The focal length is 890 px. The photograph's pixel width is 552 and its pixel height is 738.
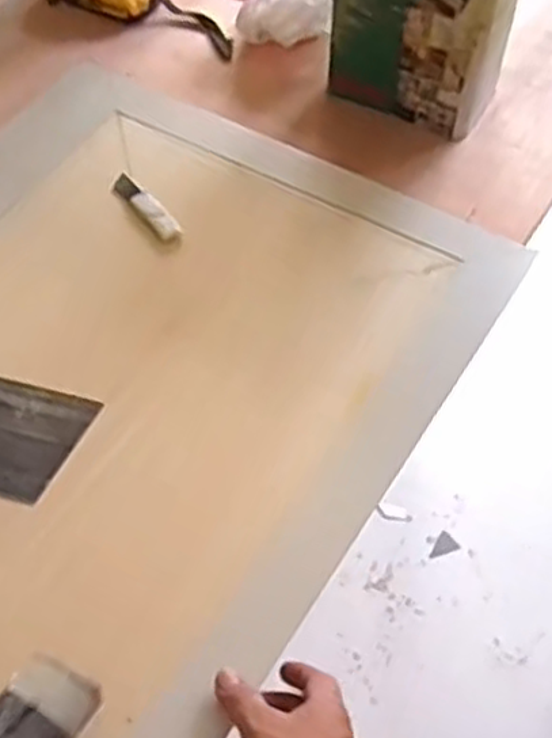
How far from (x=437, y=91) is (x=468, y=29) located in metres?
0.07

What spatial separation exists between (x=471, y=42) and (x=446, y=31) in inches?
0.95

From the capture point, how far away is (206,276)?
0.78m

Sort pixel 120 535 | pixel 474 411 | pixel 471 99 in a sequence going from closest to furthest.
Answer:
pixel 120 535
pixel 471 99
pixel 474 411

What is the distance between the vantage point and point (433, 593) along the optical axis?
4.685 feet

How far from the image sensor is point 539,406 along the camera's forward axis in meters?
1.68

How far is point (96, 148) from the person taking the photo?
2.855 feet

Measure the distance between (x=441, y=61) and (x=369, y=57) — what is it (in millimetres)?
73

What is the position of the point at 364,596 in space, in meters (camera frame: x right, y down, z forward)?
(0.144, 0.371, 1.415)

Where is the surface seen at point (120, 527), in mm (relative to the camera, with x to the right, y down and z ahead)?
(-112, 114, 628)

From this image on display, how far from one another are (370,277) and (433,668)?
2.667 feet

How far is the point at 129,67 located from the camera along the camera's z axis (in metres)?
0.97

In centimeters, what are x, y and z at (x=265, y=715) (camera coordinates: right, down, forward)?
(-0.6, 20.8, 51.2)

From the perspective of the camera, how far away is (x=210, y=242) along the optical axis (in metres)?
0.81

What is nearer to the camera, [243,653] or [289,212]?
[243,653]

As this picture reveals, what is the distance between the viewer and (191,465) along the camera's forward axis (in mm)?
654

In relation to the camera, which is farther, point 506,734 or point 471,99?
point 506,734

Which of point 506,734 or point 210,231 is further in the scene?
point 506,734

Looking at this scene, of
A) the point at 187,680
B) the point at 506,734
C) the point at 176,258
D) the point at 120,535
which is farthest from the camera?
the point at 506,734

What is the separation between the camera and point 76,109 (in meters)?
0.90

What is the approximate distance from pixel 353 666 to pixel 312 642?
2.91 inches

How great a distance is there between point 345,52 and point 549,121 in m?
0.22

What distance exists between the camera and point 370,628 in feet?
4.56
